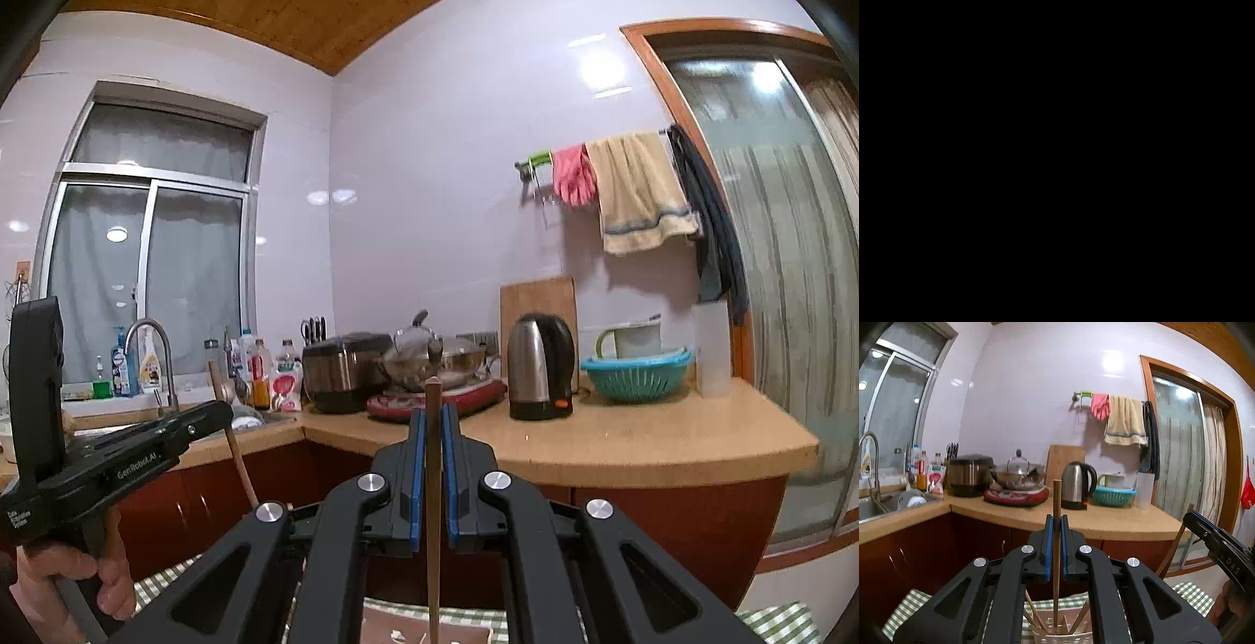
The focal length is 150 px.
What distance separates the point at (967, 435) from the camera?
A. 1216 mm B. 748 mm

A. 1216 mm

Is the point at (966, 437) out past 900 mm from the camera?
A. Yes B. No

A. Yes

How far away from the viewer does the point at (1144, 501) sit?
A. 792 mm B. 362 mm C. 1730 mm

A. 792 mm

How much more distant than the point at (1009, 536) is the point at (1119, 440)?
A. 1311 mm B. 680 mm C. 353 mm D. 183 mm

C. 353 mm

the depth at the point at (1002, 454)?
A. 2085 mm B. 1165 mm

B. 1165 mm

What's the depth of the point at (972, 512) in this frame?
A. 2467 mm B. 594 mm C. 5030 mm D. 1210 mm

B. 594 mm

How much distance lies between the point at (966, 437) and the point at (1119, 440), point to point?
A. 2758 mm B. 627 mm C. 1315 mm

C. 1315 mm

